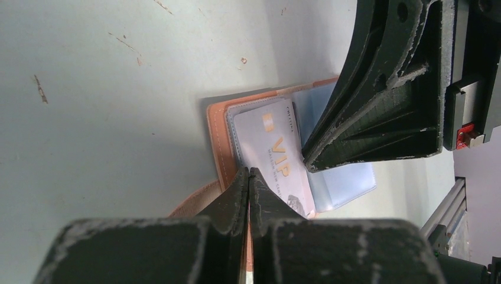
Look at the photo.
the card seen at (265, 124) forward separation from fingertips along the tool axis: 3.0 cm
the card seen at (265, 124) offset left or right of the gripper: 1.0 cm to the right
